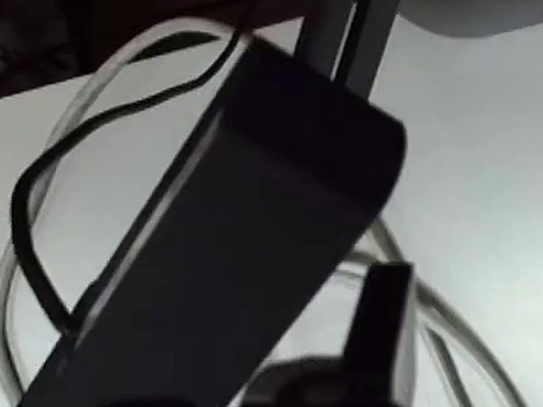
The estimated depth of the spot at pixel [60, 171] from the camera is 64.2cm.
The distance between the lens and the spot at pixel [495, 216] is 52.3cm.
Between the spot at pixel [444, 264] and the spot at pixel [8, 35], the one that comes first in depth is the spot at pixel [444, 264].
